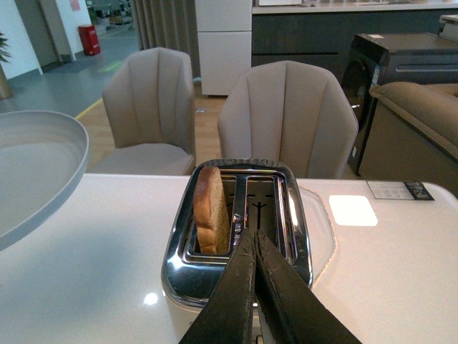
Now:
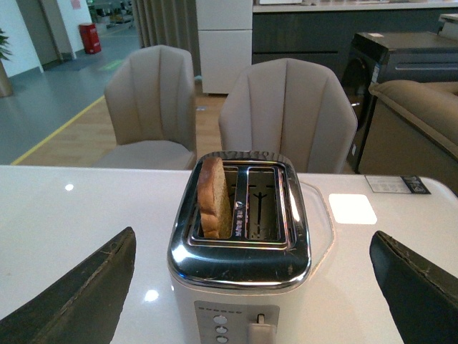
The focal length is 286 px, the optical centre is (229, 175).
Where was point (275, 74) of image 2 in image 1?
[275, 76]
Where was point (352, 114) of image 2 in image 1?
[352, 116]
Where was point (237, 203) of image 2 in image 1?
[235, 215]
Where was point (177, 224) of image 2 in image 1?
[172, 238]
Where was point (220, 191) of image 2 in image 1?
[217, 203]
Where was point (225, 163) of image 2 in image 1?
[222, 172]
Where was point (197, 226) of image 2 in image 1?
[193, 241]
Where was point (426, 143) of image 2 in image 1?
[427, 146]
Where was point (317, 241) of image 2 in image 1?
[318, 251]
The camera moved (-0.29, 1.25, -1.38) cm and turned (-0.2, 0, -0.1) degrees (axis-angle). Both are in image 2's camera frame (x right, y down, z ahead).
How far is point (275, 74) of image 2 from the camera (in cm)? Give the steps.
Same point in image 1: (275, 76)
Lens distortion: small
Without the rotation = (275, 76) rotated by (0.2, 0, 0.1) degrees = (275, 75)
Shift in y = 75 − 74 = 1 px, too small to triangulate
Depth ≈ 108.0 cm
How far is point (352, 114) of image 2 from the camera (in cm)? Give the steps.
Same point in image 1: (352, 116)
Lens distortion: small
Without the rotation = (352, 116) rotated by (0.2, 0, 0.1) degrees = (352, 115)
Shift in y = 115 − 114 = 1 px, too small to triangulate
Depth ≈ 102.3 cm
